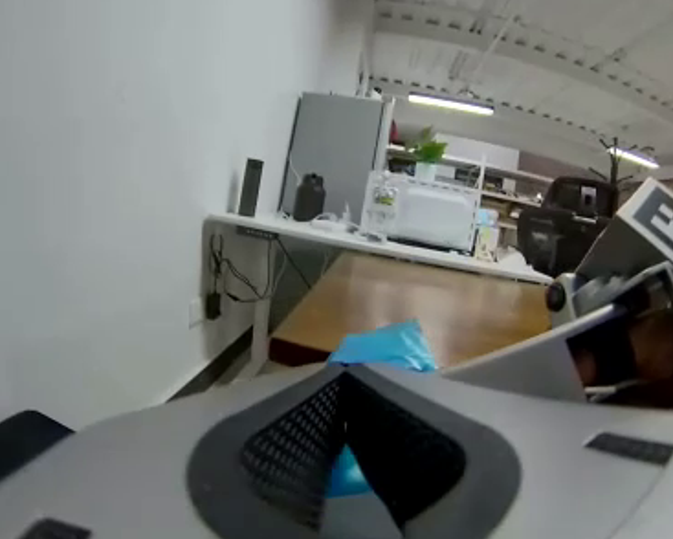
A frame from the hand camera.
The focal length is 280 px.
Between pixel x=576, y=244 and pixel x=193, y=151, which is further from where the shot was taken?

pixel x=576, y=244

I want to know how far pixel x=373, y=396 is from the camera. (Unit: centimeters) Just the number.

8.9

Give me the range from the camera to pixel x=224, y=193. (Unit: centimeters) Just the number.

96.3

Checking: how far is pixel x=510, y=358 from my camera right now (centimeters)? Just the number.

9.6

How much further from the lens than pixel x=202, y=336 is pixel x=277, y=250 (centimeters)? Just the number.

30.9

Distance of pixel x=277, y=250 relative to pixel x=510, y=358 (centimeters)? Just the number.

130.3

Pixel x=576, y=244 and pixel x=373, y=396: distance (centimeters)? Just the number.

123.5

Distance between pixel x=224, y=193 and pixel x=202, y=336 please
(Unit: centimeters) Just the number.

56.6

